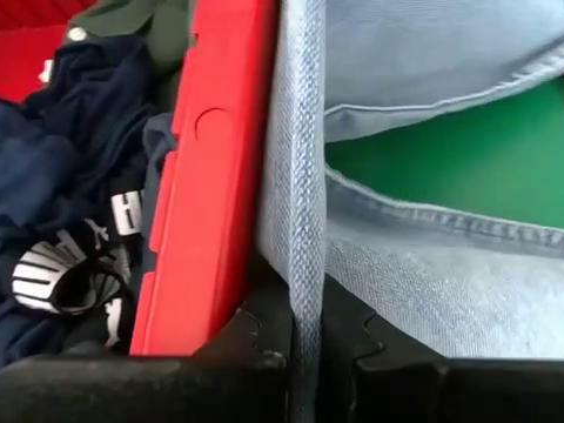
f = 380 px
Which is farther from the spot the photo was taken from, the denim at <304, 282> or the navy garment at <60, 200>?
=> The navy garment
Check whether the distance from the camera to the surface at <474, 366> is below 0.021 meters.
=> No
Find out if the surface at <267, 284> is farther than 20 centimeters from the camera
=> No
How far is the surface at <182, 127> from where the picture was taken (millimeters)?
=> 96 millimeters
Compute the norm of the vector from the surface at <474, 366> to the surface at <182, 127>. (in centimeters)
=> 8.1 centimeters
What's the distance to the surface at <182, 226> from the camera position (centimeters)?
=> 9.0 centimeters
